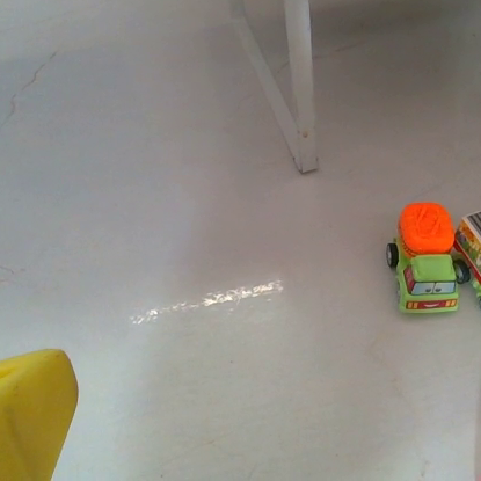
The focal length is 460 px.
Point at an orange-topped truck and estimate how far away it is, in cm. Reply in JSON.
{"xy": [427, 255], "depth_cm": 22.1}
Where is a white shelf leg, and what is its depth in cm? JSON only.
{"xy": [299, 64], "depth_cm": 23.6}
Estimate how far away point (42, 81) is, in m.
0.377
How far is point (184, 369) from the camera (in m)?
0.223
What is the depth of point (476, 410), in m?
0.204
